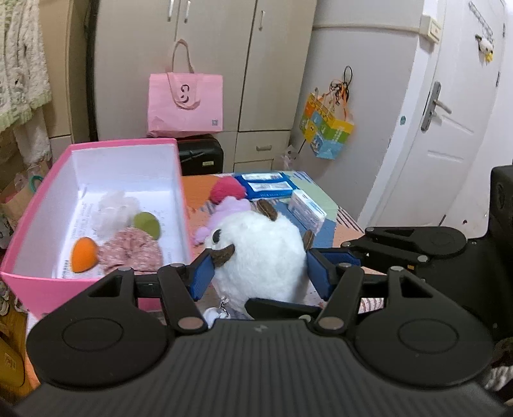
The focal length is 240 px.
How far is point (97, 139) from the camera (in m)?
0.896
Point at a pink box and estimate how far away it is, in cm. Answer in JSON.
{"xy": [143, 168], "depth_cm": 39.8}
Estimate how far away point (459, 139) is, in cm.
91.8
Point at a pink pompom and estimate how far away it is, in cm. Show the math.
Location: (227, 186)
Edges: (210, 192), (242, 185)
Span in pixels = sqrt((242 - 210)^2 + (192 - 185)^2) = 33 px
True span: about 6.0 cm
Distance = focal length * true span / span in pixels = 240 * 6.0 / 33 = 43.6 cm
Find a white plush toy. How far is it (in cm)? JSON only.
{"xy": [259, 255], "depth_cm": 14.1}
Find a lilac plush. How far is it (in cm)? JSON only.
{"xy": [230, 206], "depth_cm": 38.1}
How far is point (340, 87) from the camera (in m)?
0.927
